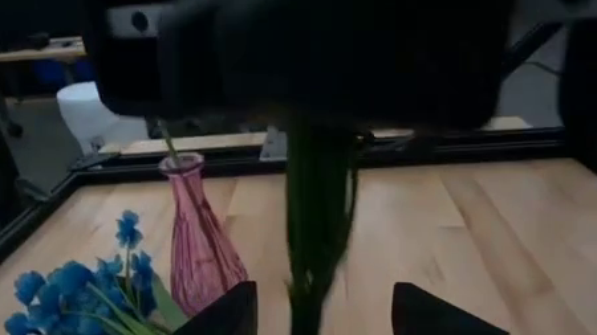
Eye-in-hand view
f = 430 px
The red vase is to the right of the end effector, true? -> no
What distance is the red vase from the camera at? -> about 351 millimeters
